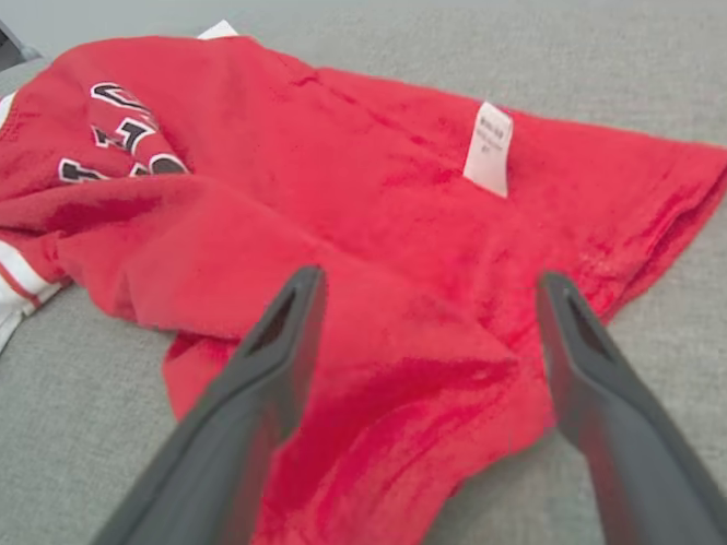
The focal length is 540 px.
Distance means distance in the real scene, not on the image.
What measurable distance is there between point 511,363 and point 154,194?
0.165 m

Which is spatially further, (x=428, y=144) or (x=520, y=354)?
(x=428, y=144)

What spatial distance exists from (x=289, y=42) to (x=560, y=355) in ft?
1.164

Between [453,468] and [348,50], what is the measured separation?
10.79 inches

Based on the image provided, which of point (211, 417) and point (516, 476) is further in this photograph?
point (516, 476)

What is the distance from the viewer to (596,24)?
262 millimetres

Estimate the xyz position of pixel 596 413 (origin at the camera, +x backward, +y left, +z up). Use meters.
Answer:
(-0.076, -0.034, -0.021)

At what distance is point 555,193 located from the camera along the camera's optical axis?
7.44 inches

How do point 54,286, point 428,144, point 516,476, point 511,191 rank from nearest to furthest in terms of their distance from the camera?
point 516,476
point 511,191
point 428,144
point 54,286

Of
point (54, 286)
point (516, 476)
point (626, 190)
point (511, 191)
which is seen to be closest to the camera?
point (516, 476)

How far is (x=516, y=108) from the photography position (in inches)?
9.32

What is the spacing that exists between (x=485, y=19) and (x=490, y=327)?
0.218 m

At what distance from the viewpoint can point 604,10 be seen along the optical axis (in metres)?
0.270

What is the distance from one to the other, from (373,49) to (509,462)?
260mm

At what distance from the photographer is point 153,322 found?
8.52 inches

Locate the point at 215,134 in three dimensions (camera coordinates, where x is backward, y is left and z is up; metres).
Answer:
(-0.259, 0.068, 0.065)

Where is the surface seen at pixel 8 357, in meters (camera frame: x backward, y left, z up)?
(-0.269, 0.163, -0.039)

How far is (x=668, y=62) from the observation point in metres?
0.222

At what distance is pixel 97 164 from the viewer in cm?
27.6

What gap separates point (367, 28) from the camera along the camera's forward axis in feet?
1.154

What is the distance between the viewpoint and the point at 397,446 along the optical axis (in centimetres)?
15.7

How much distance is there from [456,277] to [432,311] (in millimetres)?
28

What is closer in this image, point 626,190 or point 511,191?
point 626,190
